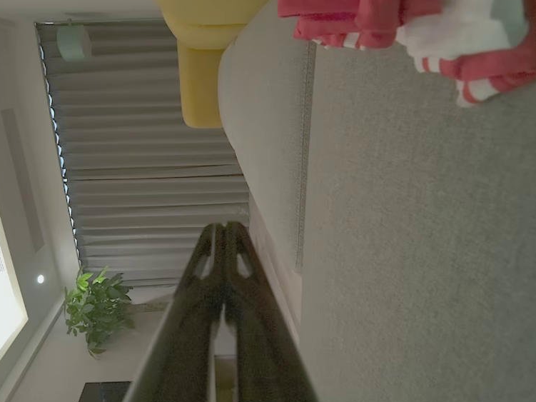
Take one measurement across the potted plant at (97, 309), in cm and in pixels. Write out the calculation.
True span ≈ 70.3 cm
Edge pixels: (94, 278), (102, 353)
Apparent span = √((102 - 94)² + (353 - 278)²) = 75 px
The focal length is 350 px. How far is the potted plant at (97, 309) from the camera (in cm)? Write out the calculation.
Distance = focal length × true span / apparent span = 350 × 70.3 / 75 = 328.1 cm
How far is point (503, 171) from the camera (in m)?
0.132
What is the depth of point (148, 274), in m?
4.204
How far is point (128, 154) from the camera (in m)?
3.677
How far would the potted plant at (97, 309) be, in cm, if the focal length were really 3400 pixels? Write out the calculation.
Distance = focal length × true span / apparent span = 3400 × 70.3 / 75 = 3186.9 cm
